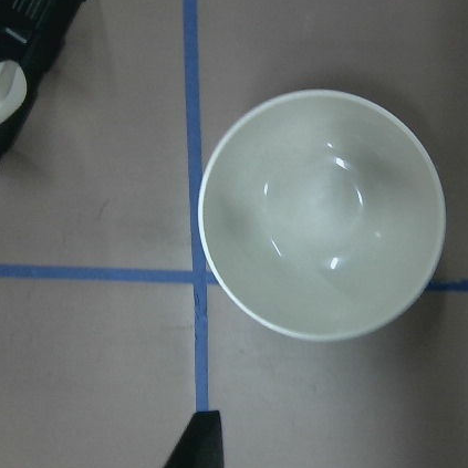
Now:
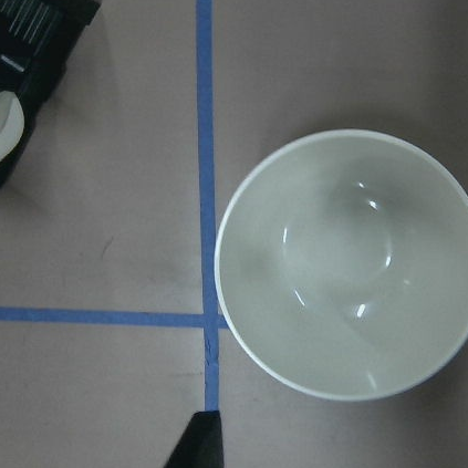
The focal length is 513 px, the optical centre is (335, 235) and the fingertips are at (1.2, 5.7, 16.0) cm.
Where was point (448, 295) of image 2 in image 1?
[411, 246]
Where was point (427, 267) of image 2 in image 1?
[393, 222]
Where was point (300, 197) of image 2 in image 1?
[278, 155]
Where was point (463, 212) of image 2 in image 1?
[424, 171]
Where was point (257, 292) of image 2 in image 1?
[240, 246]
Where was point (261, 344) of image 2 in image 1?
[245, 292]
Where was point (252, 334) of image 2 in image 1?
[236, 283]
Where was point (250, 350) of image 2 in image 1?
[234, 296]
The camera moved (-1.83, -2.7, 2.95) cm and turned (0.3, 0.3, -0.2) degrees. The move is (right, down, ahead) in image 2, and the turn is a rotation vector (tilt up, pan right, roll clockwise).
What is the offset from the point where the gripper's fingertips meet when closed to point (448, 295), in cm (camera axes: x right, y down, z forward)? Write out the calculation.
Same point in image 1: (411, 246)
Lens distortion: small
Corrected for the turn = (411, 246) rotated by (-0.3, -0.3, 0.2) degrees = (408, 249)
Parallax in y = 249 - 295 = -46 px
Pixels from centre = 249 - 235 = 14 px
Depth = (focal length · move down - pixels from centre · move ahead) / parallax = (513 · (-2.7) - 14 · 2.95) / (-46) = (-1385.1 - 41.3) / (-46) = -1426.4 / (-46) = 31.0 cm
Right of the camera = (x - centre x) · depth / focal length = (448 - 335) · 31.0 / 513 = 6.8 cm
Down from the camera = (y - centre y) · depth / focal length = (295 - 235) · 31.0 / 513 = 3.6 cm
From the fingertips = (right, down, depth) - fingertips = (6.8, 3.6, 31.0) - (1.2, 5.7, 16.0) = (5.6, -2.1, 15.0) cm
Between the fingers? no
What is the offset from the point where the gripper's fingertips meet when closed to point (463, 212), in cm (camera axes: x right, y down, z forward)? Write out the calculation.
Same point in image 1: (424, 171)
Lens distortion: small
Corrected for the turn = (424, 171) rotated by (-0.3, -0.3, 0.2) degrees = (421, 174)
Parallax in x = 421 - 463 = -42 px
Pixels from centre = 421 - 335 = 86 px
Depth = (focal length · move right - pixels from centre · move ahead) / parallax = (513 · (-1.83) - 86 · 2.95) / (-42) = (-938.79 - 253.7) / (-42) = -1192.49 / (-42) = 28.4 cm
Right of the camera = (x - centre x) · depth / focal length = (463 - 335) · 28.4 / 513 = 7.1 cm
Down from the camera = (y - centre y) · depth / focal length = (212 - 235) · 28.4 / 513 = -1.3 cm
From the fingertips = (right, down, depth) - fingertips = (7.1, -1.3, 28.4) - (1.2, 5.7, 16.0) = (5.9, -7.0, 12.4) cm
Between the fingers? no
